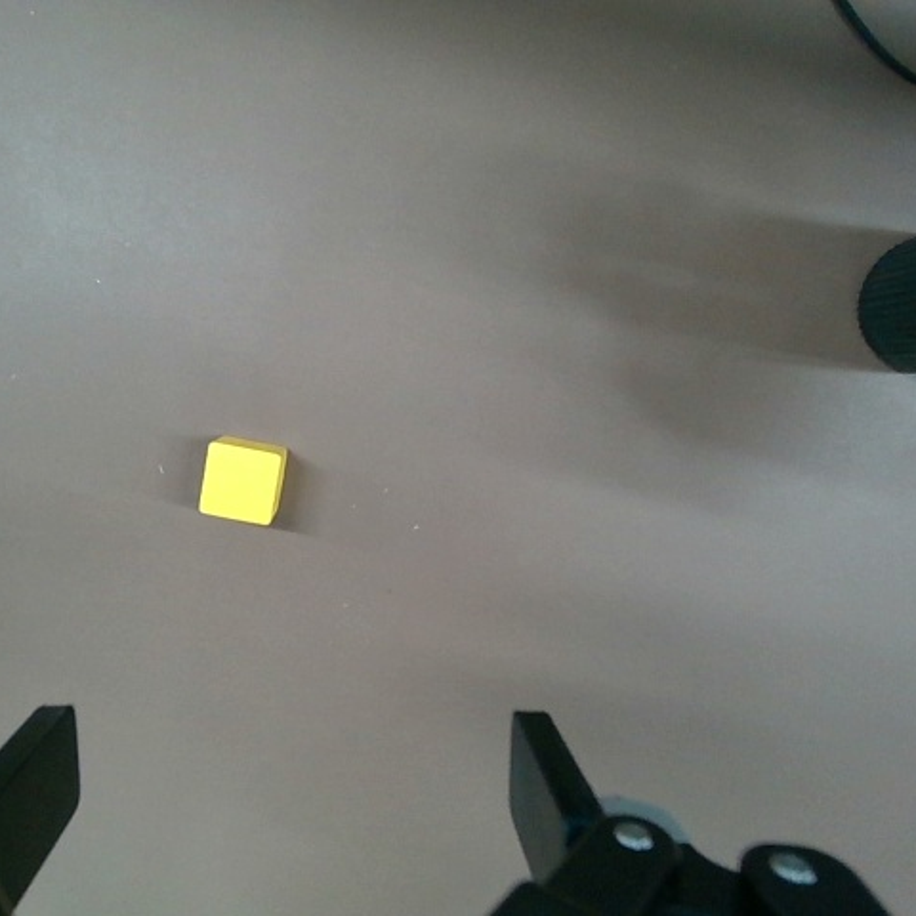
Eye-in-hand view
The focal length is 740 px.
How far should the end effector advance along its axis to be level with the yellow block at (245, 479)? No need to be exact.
13 in
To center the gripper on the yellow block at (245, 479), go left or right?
left
